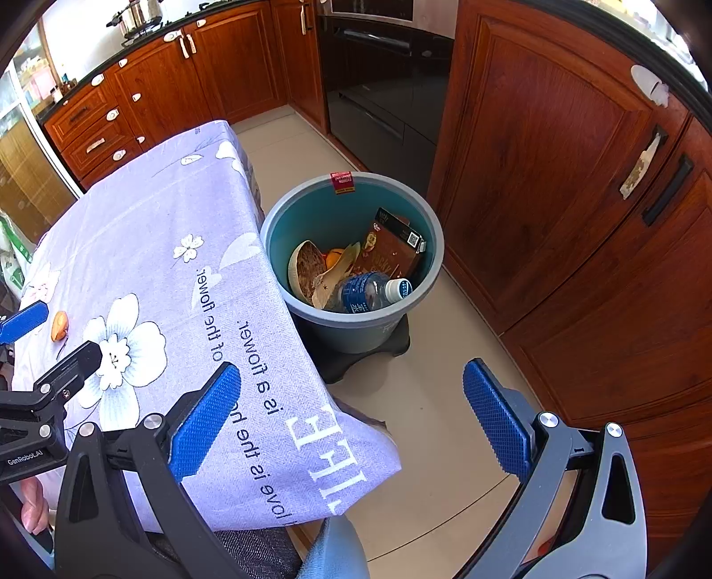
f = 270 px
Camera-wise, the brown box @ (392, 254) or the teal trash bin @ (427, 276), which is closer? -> The brown box @ (392, 254) and the teal trash bin @ (427, 276) differ in depth, and the closer of them is the teal trash bin.
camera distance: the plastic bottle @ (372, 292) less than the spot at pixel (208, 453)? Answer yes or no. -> no
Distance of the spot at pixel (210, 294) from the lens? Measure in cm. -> Seen from the camera, the spot at pixel (210, 294) lies at a depth of 23.7 cm.
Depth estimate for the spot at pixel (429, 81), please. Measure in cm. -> The camera sees the spot at pixel (429, 81) at a depth of 40.4 cm.
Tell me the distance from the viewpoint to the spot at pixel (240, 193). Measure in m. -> The range from the camera to the spot at pixel (240, 193) is 0.301 m.
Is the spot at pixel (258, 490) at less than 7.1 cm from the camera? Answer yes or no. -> no
